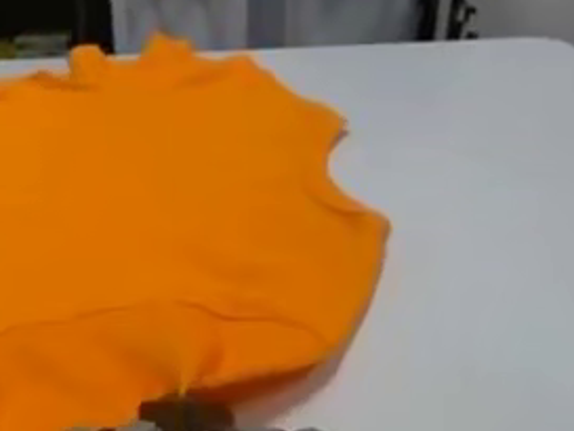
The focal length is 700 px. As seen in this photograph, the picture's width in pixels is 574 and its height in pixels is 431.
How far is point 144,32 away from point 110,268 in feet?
4.220

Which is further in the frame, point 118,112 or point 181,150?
point 118,112

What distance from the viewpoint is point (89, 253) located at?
1.144 feet

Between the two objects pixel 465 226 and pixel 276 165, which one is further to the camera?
pixel 276 165

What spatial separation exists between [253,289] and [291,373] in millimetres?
60

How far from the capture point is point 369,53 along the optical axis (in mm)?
684

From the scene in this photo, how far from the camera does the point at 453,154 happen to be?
479mm

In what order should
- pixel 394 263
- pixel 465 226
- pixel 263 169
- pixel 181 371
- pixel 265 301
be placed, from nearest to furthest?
pixel 181 371 < pixel 265 301 < pixel 394 263 < pixel 465 226 < pixel 263 169

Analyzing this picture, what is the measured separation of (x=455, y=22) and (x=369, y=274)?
1607mm

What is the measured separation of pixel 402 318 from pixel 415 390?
4.5 cm

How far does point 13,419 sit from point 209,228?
159 mm

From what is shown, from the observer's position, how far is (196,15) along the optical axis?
1.533 meters

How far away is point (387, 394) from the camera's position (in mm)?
273

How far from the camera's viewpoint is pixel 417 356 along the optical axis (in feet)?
0.966

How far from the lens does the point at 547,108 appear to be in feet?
1.817

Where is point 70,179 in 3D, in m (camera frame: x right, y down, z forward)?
(-0.138, -0.023, 0.428)

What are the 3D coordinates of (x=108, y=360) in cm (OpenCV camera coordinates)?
(-7.0, 5.7, 26.2)

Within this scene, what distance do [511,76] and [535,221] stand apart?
0.256m

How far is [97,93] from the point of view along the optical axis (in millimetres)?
571

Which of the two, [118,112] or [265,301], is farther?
[118,112]

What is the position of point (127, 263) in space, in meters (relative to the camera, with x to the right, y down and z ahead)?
(-0.080, 0.024, 0.341)

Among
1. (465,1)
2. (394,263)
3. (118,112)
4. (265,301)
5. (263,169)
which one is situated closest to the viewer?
(265,301)

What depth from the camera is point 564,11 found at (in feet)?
6.505
